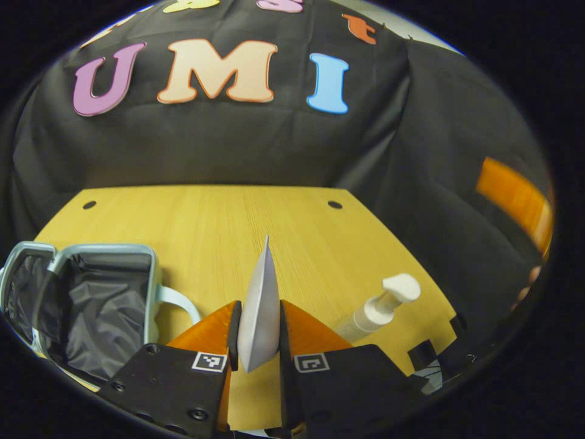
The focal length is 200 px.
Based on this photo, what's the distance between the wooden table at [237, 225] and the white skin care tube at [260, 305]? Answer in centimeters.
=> 37.2 cm.
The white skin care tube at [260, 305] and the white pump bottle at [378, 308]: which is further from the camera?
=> The white pump bottle.
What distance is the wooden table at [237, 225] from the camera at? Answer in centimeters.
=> 44.6 cm.
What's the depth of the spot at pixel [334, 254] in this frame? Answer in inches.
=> 16.7 in.
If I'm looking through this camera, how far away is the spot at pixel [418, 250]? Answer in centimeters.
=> 82.8 cm.
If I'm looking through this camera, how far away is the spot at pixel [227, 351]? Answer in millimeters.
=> 68 mm.
